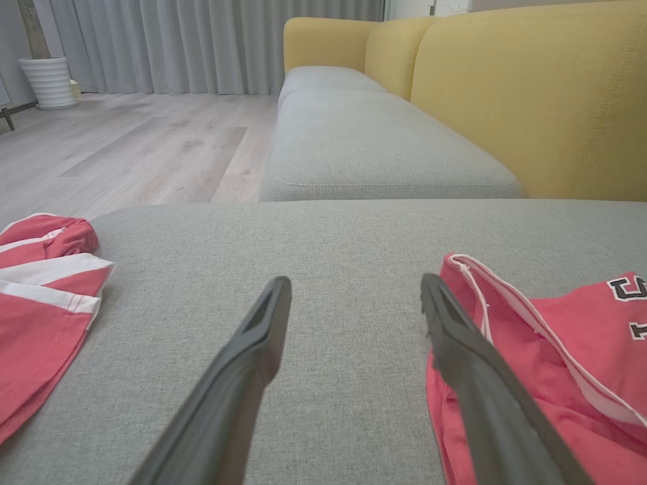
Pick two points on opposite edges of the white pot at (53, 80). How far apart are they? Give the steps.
Physical size ~ 28.3 cm
Endpoints: (31, 86), (69, 77)
Apparent size = sqrt((69 - 31)**2 + (86 - 77)**2) = 39 px
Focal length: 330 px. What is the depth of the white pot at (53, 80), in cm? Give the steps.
Depth = focal length * physical size / apparent size = 330 * 28.3 / 39 = 239.5 cm
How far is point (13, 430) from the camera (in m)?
0.180
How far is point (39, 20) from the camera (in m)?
2.392
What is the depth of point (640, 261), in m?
0.359
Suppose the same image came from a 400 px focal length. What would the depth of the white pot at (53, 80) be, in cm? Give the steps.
Depth = focal length * physical size / apparent size = 400 * 28.3 / 39 = 290.3 cm
